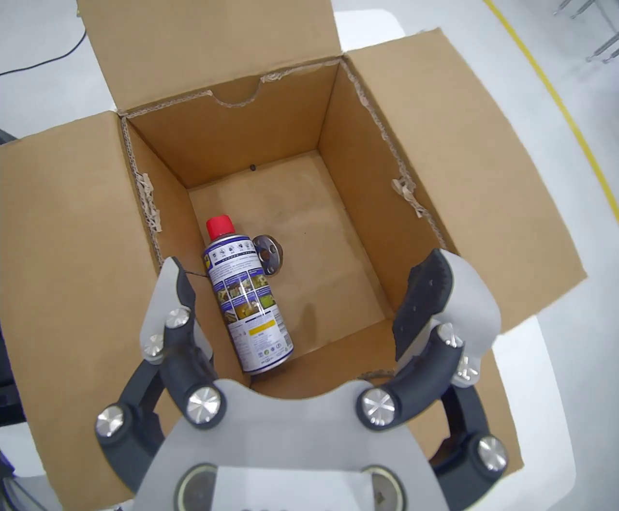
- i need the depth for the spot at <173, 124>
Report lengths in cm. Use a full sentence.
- The spot at <173, 124> sits 23.0 centimetres from the camera.
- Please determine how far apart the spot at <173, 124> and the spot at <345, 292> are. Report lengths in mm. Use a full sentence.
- The distance separating the spot at <173, 124> and the spot at <345, 292> is roughly 294 millimetres.
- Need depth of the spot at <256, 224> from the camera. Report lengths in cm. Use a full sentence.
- The distance between the lens and the spot at <256, 224> is 34.6 centimetres.
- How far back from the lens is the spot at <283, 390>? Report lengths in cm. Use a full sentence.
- The depth of the spot at <283, 390> is 24.5 centimetres.
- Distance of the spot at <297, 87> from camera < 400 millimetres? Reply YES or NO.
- YES
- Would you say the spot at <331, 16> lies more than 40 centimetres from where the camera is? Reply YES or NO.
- NO
